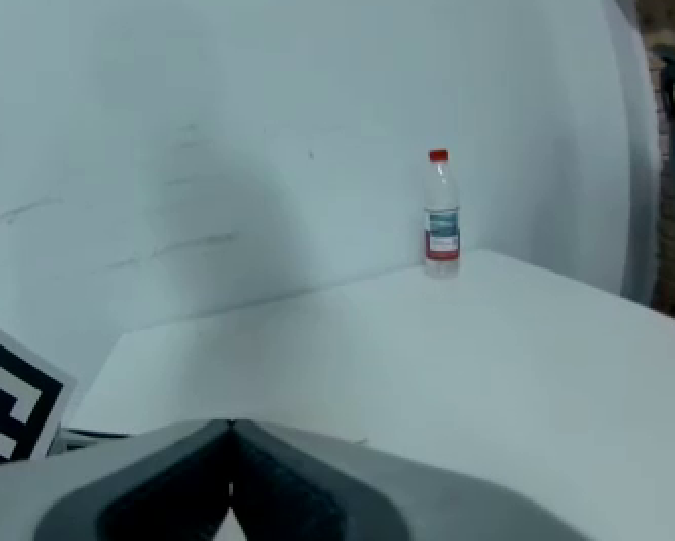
Find the depth of point (104, 412). (in meters) Tell me briefly. Roughly 0.287 metres.
please estimate depth for point (351, 132)
(in meters) Tell me briefly. I'd estimate 0.568 metres.
what depth is point (451, 260) at
(in meters) Tell me briefly. Its depth is about 0.577 metres.
Give the depth of point (104, 234) relative to the camera. (in meters) Tell me briefly. I'd say 0.435 metres.
Tell me the distance from the viewpoint to point (365, 29). (in meters) Tell me briefly. Roughly 0.533 metres from the viewpoint.
Which is further off, point (203, 363) or point (238, 300)? Tell me briefly. The farther one is point (238, 300).
